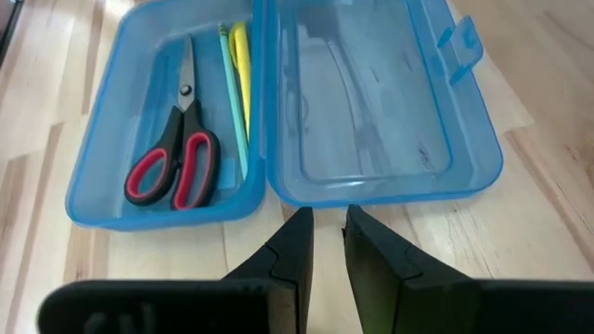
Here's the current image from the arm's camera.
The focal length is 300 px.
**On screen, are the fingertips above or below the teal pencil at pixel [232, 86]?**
Below.

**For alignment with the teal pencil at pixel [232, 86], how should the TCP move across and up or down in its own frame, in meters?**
Left by 0.065 meters and up by 0.032 meters.

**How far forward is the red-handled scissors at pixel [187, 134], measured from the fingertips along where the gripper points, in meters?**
0.135 meters.

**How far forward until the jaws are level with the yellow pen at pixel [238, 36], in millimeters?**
199 millimeters.

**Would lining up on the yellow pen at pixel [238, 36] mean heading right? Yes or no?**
No.

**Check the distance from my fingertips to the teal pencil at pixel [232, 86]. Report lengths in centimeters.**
17.9 centimeters.

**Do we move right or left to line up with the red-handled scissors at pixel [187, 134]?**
Left.

